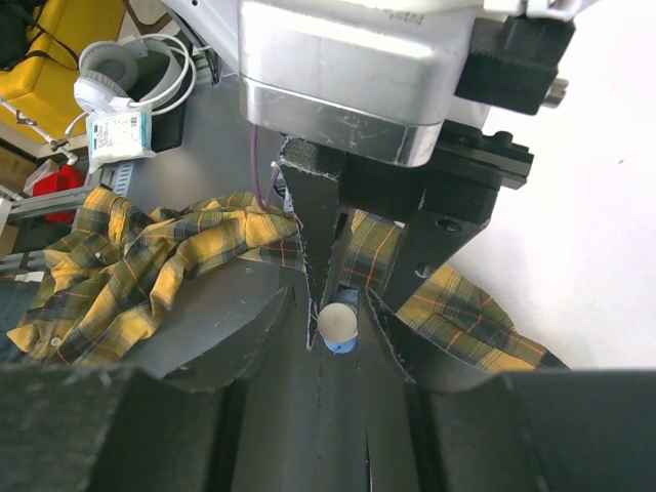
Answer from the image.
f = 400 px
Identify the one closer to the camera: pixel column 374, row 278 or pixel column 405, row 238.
pixel column 405, row 238
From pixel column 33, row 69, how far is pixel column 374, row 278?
2.146 meters
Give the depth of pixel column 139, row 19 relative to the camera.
2.020 meters
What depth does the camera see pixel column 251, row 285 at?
0.574 meters
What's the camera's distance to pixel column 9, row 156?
2.162 meters
